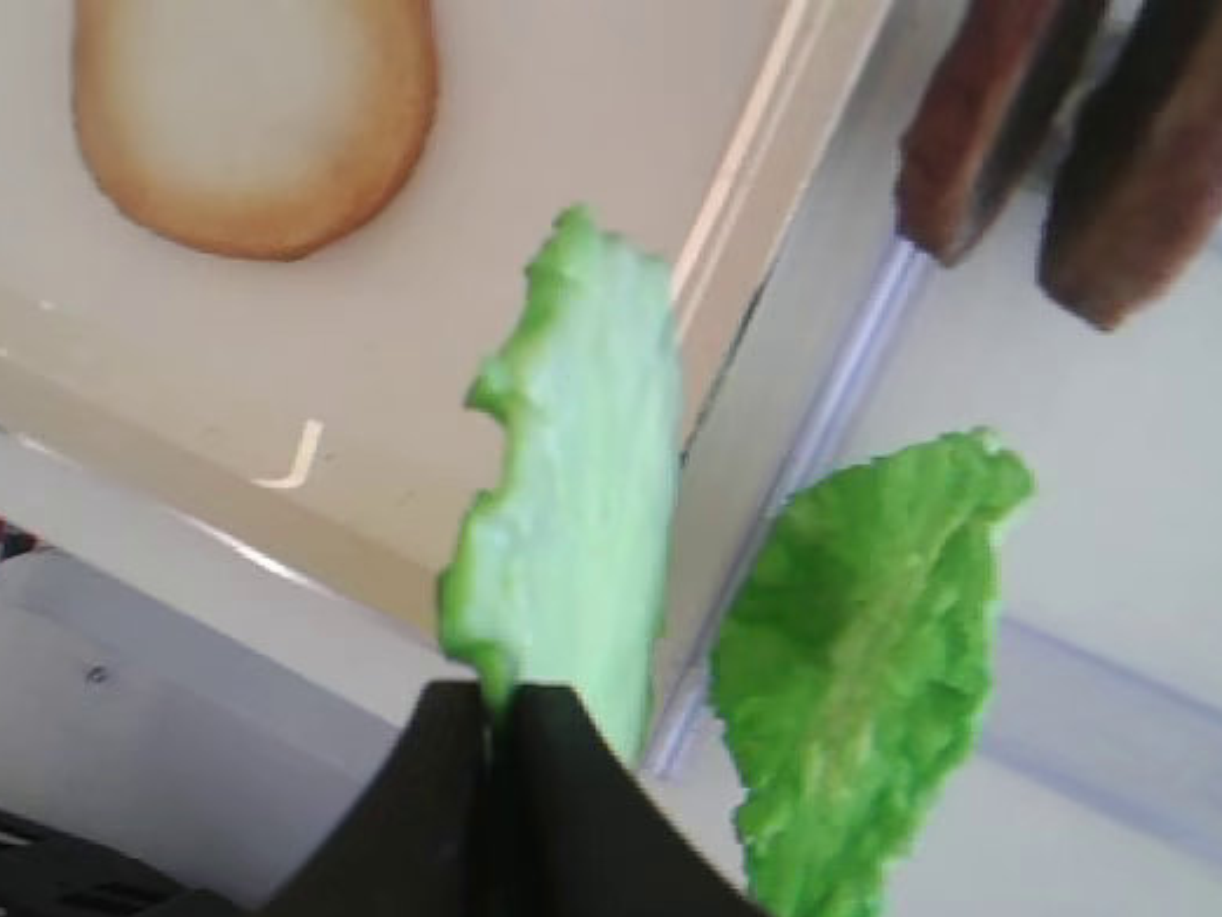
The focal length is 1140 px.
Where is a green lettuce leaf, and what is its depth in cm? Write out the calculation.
Location: (852, 650)
Edges: (748, 872), (979, 432)
Size in pixels = sqrt((979 - 748)^2 + (872 - 432)^2) = 497 px
Actual size ≈ 10.3 cm
Depth = focal length * actual size / size in pixels = 1140 * 10.3 / 497 = 23.6 cm
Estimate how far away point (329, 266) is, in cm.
30.4
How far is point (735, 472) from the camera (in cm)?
28.7
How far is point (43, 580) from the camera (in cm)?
60.2
